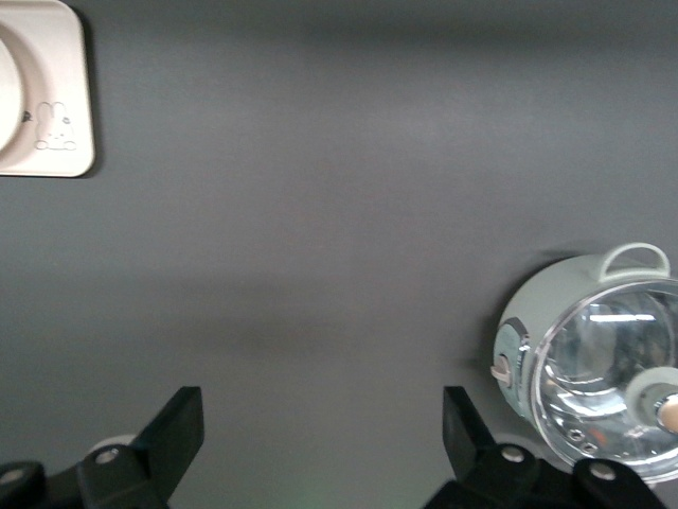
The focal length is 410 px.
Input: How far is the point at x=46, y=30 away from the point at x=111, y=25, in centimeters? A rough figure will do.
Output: ~9 cm
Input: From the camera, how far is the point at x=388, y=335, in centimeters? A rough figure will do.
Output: ~59 cm
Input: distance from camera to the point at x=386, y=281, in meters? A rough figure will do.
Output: ~0.57 m
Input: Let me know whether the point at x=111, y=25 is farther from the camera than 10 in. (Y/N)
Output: Y
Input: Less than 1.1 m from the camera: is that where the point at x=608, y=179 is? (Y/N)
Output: Y
